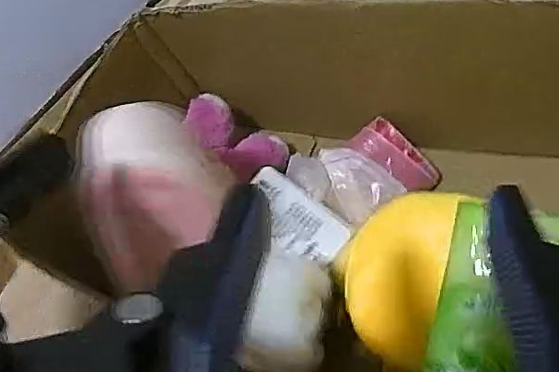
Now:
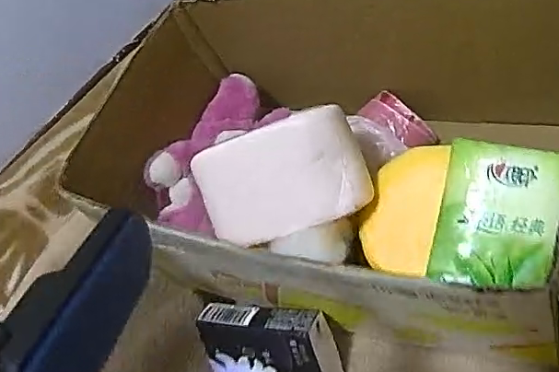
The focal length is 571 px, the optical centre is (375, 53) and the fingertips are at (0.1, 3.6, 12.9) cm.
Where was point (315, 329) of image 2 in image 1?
out of view
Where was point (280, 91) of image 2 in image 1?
[259, 112]
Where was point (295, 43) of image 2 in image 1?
[275, 61]
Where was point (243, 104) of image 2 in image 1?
[214, 129]
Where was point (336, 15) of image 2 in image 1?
[323, 31]
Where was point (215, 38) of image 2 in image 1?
[184, 53]
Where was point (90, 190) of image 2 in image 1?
[44, 232]
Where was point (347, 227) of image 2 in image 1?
[328, 286]
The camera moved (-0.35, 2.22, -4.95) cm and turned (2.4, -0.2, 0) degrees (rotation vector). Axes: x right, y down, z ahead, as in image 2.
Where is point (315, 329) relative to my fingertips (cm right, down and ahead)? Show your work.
Same point in image 1: out of view, so can't triangulate
Estimated depth ≈ 23.5 cm
Right of the camera ≈ -2.7 cm
Down from the camera ≈ 12.5 cm
From the fingertips = (right, down, depth) - fingertips = (-2.7, 12.5, 23.5) - (0.1, 3.6, 12.9) = (-2.8, 8.9, 10.6) cm
Would the fingertips close on that exact spot? no
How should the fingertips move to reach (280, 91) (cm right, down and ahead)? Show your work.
Same point in image 1: (259, 112)
Lens distortion: small
Without the rotation = (259, 112) rotated by (-2.4, 0.2, 0) degrees = (260, 136)
Parallax in y = 136 - 91 = 45 px
Pixels from centre = 136 - 53 = 83 px
Depth = (focal length * move down - pixels from centre * move ahead) / parallax = (571 * 2.22 - 83 * (-4.95)) / 45 = (1267.62 - (-410.85)) / 45 = 1678.47 / 45 = 37.3 cm
Right of the camera = (x - centre x) * depth / focal length = (280 - 375) * 37.3 / 571 = -6.2 cm
Down from the camera = (y - centre y) * depth / focal length = (91 - 53) * 37.3 / 571 = 2.5 cm
From the fingertips = (right, down, depth) - fingertips = (-6.2, 2.5, 37.3) - (0.1, 3.6, 12.9) = (-6.3, -1.1, 24.4) cm
Would the fingertips close on that exact spot? no
